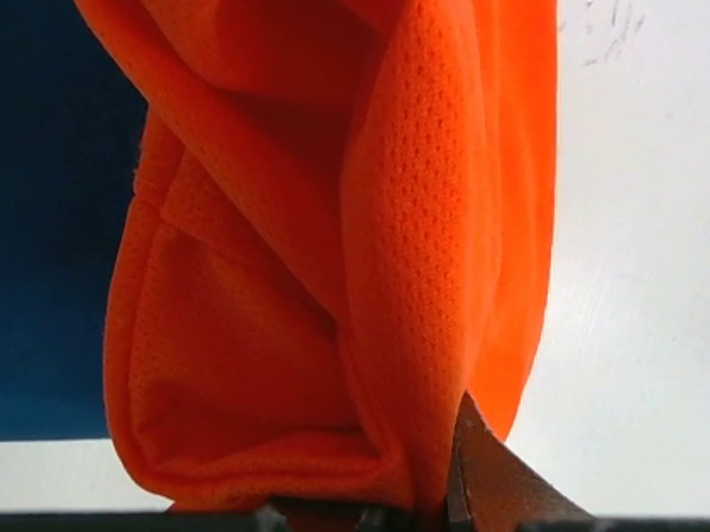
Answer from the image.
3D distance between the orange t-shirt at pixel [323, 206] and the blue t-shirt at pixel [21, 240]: 6.2 inches
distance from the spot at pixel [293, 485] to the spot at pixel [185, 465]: 1.0 inches
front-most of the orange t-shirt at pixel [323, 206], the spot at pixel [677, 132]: the orange t-shirt at pixel [323, 206]
